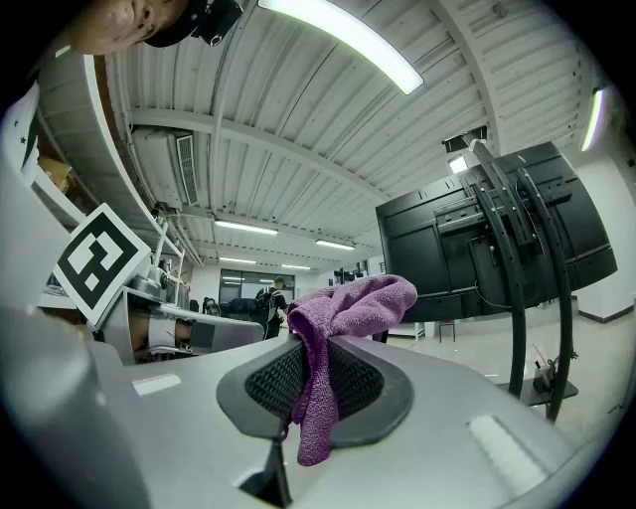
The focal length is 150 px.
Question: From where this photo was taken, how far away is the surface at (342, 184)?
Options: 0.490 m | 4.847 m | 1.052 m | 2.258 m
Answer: 2.258 m

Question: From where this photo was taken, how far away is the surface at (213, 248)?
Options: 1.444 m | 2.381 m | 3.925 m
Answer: 3.925 m

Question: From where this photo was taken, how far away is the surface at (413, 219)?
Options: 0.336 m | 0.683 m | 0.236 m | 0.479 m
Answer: 0.683 m

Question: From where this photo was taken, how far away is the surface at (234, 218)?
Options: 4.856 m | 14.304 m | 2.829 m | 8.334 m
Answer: 2.829 m

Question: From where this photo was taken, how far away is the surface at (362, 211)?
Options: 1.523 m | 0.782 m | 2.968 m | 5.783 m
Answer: 2.968 m

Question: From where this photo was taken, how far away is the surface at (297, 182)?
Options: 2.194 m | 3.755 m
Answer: 2.194 m

